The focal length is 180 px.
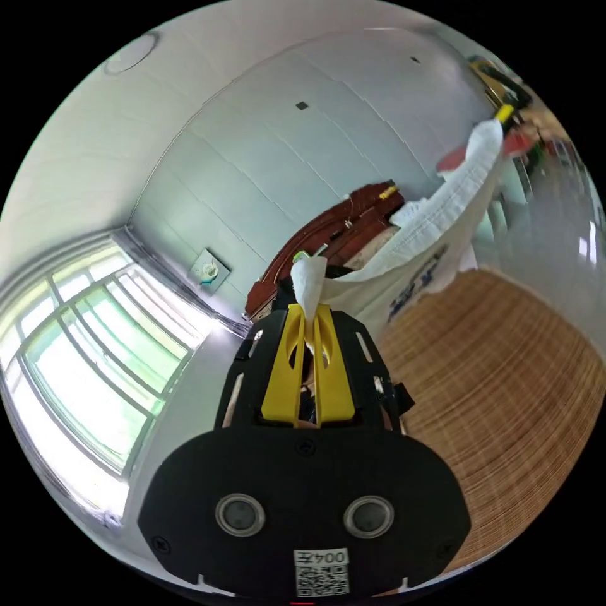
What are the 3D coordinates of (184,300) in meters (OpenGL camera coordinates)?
(-1.785, 0.130, -2.255)

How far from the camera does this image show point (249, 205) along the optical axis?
1.905 metres

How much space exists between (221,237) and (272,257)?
74.9 centimetres

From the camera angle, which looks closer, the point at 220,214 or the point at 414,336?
the point at 414,336

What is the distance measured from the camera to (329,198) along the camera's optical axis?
1.851 meters

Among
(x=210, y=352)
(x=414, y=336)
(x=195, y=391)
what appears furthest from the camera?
(x=210, y=352)

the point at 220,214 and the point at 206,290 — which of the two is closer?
the point at 220,214

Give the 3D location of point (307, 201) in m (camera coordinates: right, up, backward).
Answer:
(0.019, 1.268, -1.881)

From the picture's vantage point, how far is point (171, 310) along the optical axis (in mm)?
2116

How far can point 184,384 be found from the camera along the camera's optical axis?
5.401ft

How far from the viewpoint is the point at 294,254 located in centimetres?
214.5

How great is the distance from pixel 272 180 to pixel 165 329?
2.252 m

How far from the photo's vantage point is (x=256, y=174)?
170.4 cm

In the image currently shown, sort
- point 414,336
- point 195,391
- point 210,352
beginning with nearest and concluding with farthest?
point 414,336 → point 195,391 → point 210,352

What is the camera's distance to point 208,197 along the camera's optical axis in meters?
1.816

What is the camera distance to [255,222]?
2018mm

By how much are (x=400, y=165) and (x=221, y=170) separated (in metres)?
2.203

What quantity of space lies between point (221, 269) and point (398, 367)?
2.458m

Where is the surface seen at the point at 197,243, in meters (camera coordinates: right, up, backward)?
(-1.523, 0.922, -2.132)

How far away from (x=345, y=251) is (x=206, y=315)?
2170 millimetres

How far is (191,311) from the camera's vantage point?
237.7 cm

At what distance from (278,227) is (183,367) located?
2077 mm

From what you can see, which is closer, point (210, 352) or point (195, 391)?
point (195, 391)
